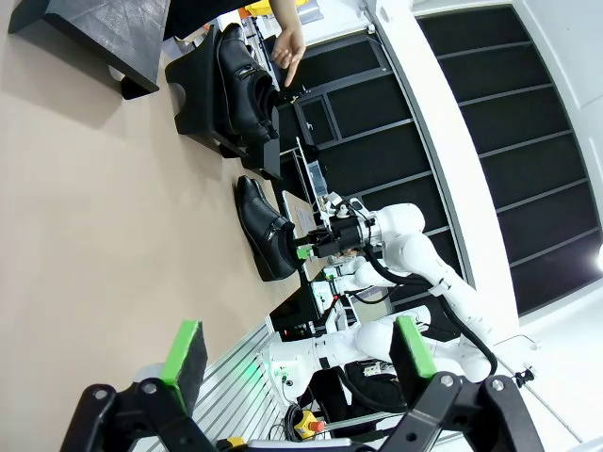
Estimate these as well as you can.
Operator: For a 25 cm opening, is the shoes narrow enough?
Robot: yes
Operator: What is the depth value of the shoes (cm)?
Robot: 79.5 cm
